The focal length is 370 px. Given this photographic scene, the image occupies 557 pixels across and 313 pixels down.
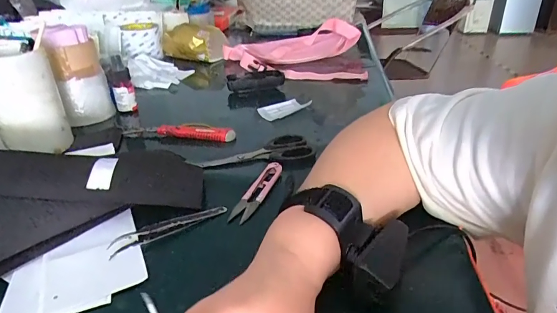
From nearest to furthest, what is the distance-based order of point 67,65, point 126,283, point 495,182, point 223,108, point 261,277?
1. point 261,277
2. point 495,182
3. point 126,283
4. point 67,65
5. point 223,108

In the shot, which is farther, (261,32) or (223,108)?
(261,32)

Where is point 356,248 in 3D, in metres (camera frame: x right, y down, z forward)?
(0.057, 0.067, 0.274)

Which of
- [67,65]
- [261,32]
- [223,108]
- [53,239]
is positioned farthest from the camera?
[261,32]

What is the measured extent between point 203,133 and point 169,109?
10.07 inches

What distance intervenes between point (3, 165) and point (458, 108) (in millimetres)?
422

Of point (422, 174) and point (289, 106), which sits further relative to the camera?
point (289, 106)

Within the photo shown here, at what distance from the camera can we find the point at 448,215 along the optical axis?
32.6 cm

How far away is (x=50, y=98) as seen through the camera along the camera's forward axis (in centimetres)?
47.5

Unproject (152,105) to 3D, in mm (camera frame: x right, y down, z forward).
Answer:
(-249, -101, 735)

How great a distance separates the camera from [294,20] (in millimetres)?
1160

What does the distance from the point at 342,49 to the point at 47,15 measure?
2.562ft

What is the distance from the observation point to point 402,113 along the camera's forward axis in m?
0.34

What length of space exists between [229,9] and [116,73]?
88.3 cm

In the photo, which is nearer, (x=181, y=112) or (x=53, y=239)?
(x=53, y=239)

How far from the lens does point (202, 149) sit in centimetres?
53.7

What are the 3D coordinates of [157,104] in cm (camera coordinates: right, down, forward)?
(-23.9, -10.3, 73.5)

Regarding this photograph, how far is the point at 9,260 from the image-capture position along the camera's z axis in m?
0.31

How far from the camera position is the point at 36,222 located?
332mm

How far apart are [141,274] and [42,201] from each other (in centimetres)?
12.3

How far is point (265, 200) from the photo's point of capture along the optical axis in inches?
15.36

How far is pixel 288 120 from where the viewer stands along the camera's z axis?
603mm

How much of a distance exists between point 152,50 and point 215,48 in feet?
0.50
